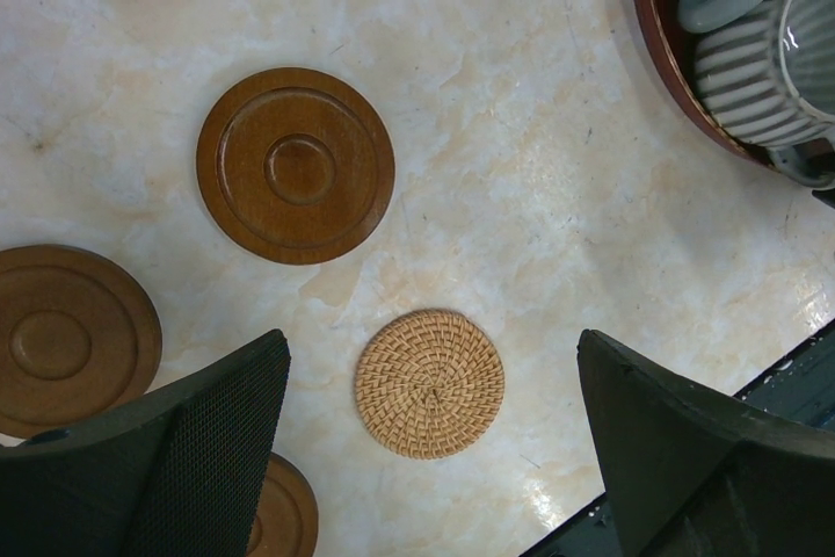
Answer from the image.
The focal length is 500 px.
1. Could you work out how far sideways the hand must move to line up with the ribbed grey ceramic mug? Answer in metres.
right by 0.224
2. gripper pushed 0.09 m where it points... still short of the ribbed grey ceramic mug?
yes
